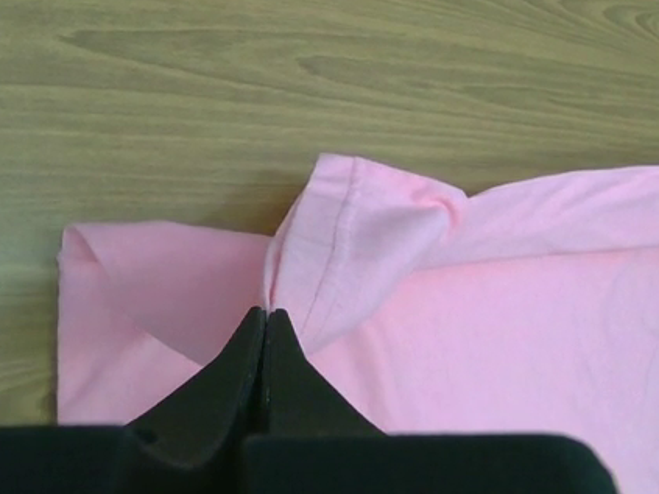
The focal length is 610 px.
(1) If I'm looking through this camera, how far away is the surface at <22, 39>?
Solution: I'd say 26.8 cm.
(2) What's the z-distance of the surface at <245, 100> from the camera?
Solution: About 31.7 cm from the camera.
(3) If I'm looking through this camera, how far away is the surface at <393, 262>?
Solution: Looks like 29.1 cm.
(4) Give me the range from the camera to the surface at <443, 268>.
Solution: Around 36.4 cm.
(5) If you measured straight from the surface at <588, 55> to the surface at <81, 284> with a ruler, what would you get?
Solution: ~38.0 cm
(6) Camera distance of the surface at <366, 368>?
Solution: Roughly 33.3 cm from the viewpoint.
